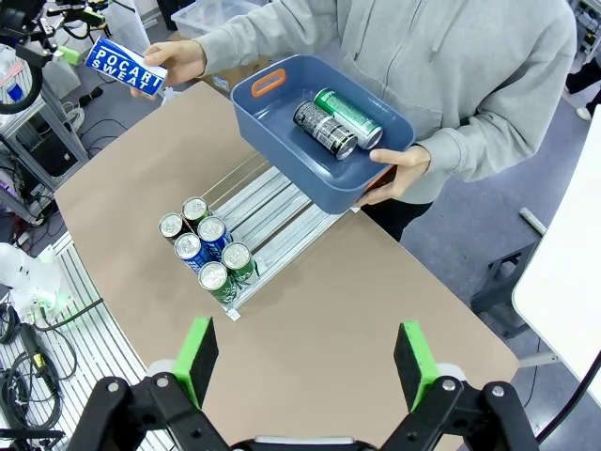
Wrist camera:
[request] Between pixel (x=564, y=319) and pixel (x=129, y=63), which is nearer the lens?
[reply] pixel (x=129, y=63)
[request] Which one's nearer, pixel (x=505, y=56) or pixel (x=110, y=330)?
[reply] pixel (x=505, y=56)
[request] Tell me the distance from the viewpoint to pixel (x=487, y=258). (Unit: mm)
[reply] approx. 1658 millimeters
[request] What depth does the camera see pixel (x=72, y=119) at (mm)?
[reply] approx. 2061 millimeters
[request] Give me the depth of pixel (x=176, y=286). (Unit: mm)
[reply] approx. 712 millimeters
